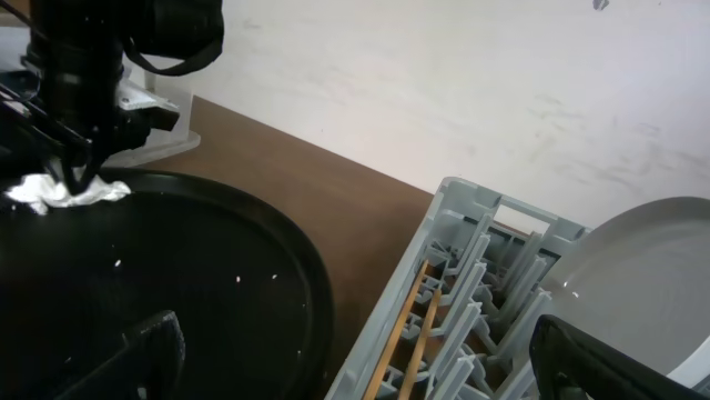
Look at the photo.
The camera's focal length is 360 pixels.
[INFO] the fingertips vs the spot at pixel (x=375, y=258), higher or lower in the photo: lower
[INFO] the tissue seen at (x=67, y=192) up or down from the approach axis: down
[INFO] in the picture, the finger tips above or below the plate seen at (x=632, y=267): below
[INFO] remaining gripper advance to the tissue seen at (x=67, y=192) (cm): 24.5
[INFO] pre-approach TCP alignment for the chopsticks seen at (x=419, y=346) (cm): right: 5.6 and down: 16.6
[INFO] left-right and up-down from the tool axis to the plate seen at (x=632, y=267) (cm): right: 22.9 and down: 10.1
